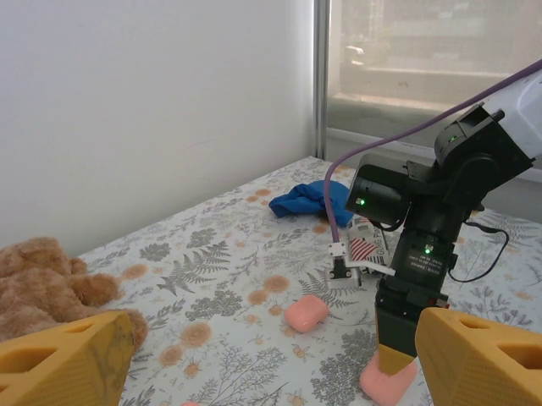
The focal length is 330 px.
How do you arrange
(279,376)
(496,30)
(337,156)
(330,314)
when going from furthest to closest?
(337,156) > (496,30) > (330,314) > (279,376)

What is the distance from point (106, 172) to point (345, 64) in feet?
2.269

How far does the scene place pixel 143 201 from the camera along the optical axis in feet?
2.420

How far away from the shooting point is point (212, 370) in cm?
40.9

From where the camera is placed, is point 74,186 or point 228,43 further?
point 228,43

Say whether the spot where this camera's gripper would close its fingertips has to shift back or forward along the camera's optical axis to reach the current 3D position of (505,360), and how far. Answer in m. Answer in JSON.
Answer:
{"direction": "back", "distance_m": 0.031}

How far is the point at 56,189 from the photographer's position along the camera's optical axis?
0.610 m

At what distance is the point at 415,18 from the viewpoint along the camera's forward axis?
767mm

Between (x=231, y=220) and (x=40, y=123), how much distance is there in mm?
387

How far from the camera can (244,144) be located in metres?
0.886

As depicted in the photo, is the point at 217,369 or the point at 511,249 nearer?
the point at 217,369

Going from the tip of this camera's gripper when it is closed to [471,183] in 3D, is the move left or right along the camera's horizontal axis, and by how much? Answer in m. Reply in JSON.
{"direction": "right", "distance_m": 0.189}

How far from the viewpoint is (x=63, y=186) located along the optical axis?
61.6 cm

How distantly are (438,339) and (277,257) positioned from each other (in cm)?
52.1

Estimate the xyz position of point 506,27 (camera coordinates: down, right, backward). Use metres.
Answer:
(-0.352, 0.479, -0.661)

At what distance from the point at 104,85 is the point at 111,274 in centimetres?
34.4

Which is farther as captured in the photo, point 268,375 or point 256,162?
point 256,162

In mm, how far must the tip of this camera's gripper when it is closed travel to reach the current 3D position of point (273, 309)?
415

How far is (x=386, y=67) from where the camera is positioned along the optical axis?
0.859m

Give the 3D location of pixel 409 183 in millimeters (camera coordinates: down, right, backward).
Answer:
(-20, 149, -349)

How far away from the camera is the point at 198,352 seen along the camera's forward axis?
0.433m

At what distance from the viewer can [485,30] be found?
68.6 centimetres

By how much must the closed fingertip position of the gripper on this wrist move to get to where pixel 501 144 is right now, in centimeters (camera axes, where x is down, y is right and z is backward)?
(-8.8, 20.7, -20.1)

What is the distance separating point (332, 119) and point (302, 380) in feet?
2.700

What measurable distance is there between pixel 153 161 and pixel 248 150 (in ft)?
0.888

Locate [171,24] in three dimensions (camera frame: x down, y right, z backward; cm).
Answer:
(-35.7, -19.1, -65.8)

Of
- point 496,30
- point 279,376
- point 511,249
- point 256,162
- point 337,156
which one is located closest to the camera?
point 279,376
